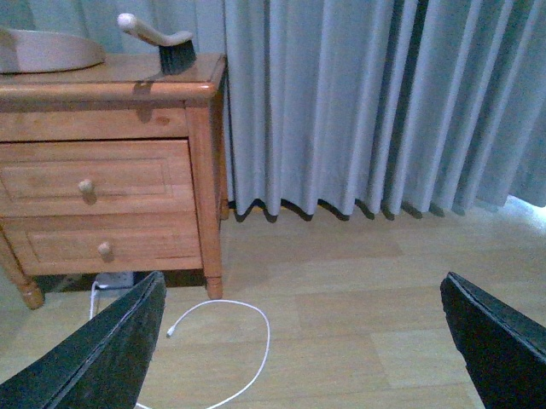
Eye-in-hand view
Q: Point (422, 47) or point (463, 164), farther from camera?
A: point (463, 164)
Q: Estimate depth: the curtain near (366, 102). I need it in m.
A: 0.906m
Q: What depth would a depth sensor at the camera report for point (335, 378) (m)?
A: 0.664m
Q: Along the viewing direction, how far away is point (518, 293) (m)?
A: 0.869m
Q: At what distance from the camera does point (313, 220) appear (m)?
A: 1.154m
